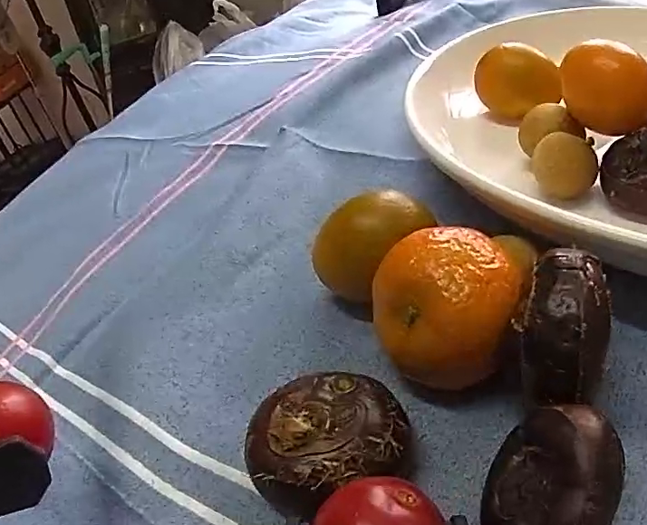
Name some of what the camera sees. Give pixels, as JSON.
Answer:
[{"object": "white oval plate", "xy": [466, 158]}, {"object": "dark water chestnut", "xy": [327, 436]}]

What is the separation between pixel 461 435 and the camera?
13.8 centimetres

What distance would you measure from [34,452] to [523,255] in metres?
0.138

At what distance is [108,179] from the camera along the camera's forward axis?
36.5 centimetres

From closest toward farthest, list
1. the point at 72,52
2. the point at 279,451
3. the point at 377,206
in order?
1. the point at 279,451
2. the point at 377,206
3. the point at 72,52

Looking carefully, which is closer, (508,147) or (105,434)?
(105,434)

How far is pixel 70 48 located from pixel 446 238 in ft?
6.909

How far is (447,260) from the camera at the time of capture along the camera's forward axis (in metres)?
0.140

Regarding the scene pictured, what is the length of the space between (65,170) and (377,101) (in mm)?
249

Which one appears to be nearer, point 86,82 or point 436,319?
point 436,319

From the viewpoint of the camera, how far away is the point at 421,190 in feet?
0.767

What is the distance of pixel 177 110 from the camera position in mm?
422

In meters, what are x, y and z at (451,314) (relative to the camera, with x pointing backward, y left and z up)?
(-0.132, -0.031, -0.012)

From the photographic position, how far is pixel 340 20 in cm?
52.0

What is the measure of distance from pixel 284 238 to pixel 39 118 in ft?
9.838

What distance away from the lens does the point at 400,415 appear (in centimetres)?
13.0

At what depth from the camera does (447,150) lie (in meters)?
0.207

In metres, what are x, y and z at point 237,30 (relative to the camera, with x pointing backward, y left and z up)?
(-1.316, 0.220, 0.594)
